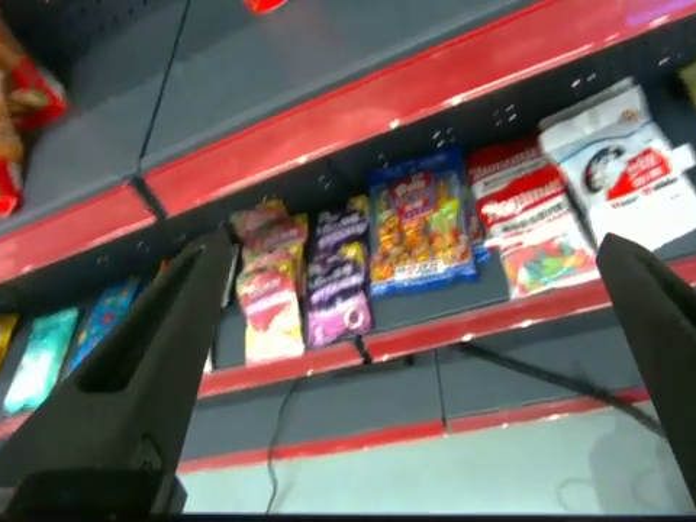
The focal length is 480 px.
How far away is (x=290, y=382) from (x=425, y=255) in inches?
25.00

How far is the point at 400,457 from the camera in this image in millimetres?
1089

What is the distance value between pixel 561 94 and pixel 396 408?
70.4 cm

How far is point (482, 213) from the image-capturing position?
2.226 ft

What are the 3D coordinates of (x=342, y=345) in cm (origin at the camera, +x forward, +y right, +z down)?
(73.8, -0.6, 13.1)

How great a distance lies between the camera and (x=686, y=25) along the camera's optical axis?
0.61 m

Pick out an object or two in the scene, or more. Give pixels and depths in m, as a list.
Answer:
- white bag [622, 166]: 0.600 m

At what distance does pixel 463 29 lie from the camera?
11.91 inches

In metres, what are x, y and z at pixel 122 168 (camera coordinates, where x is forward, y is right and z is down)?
(0.436, -0.196, -0.080)

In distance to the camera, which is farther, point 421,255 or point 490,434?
point 490,434

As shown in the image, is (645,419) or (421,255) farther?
(645,419)

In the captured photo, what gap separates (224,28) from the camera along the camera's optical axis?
0.49 metres

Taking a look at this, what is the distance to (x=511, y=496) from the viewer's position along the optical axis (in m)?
0.96

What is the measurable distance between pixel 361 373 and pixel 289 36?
0.85 metres

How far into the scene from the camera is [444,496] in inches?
39.98

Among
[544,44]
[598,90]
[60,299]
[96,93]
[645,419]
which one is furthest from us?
[60,299]

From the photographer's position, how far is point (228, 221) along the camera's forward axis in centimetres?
94.3

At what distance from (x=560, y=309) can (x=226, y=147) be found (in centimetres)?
47.6
